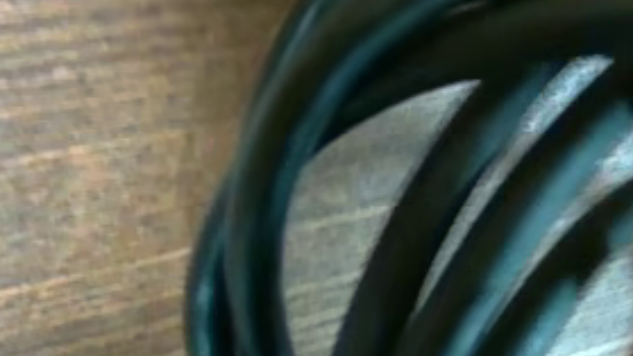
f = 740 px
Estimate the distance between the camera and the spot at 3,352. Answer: 8.8 centimetres
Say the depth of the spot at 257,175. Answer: 8.0 centimetres
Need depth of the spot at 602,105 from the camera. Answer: 7.3 centimetres
